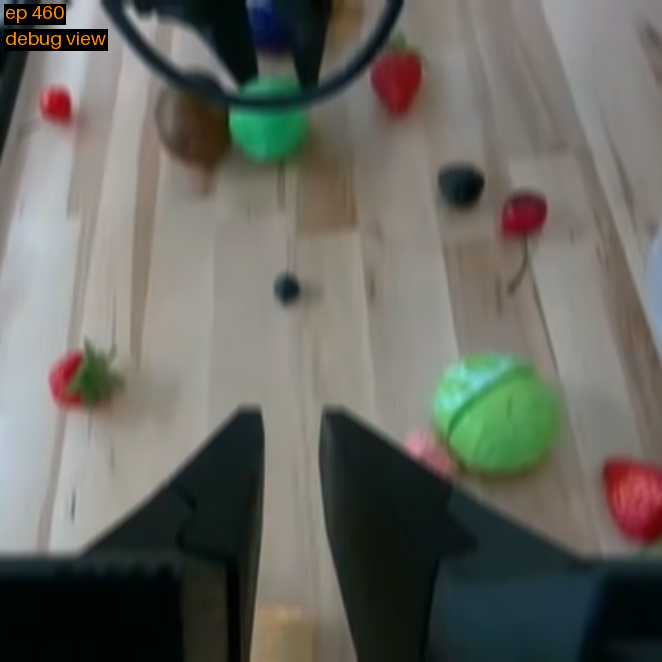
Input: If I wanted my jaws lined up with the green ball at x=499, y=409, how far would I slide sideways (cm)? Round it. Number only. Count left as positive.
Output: -9
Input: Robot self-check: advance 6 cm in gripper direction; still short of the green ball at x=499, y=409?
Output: Yes
